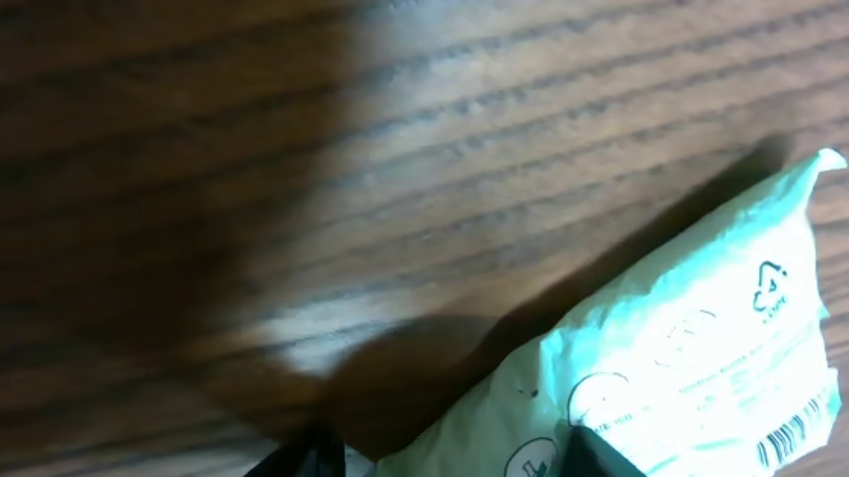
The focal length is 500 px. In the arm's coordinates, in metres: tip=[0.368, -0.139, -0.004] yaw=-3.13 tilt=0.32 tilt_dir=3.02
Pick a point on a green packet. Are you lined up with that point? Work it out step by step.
Green packet: at (679, 363)
Going straight down, the gripper lands at: (438, 449)
Gap right in the picture ~ 0.045 m
Gap up in the picture ~ 0.016 m
Picture right, in the arm's axes = (cos(yaw), sin(yaw)) = (cos(-3.13), sin(-3.13)) = (-1.000, -0.012)
Picture up, in the arm's axes = (-sin(yaw), cos(yaw)) = (0.012, -1.000)
Move = gap right * picture right + gap up * picture up = 0.045 * (-1.000, -0.012) + 0.016 * (0.012, -1.000) = (-0.045, -0.017) m
Target = tip + move = (0.368, -0.139) + (-0.045, -0.017) = (0.323, -0.156) m
Length of the move = sqrt((-0.045)**2 + (-0.017)**2) = 0.048 m
Lined up (within 0.02 m)? 0.048 >= 0.02, so no
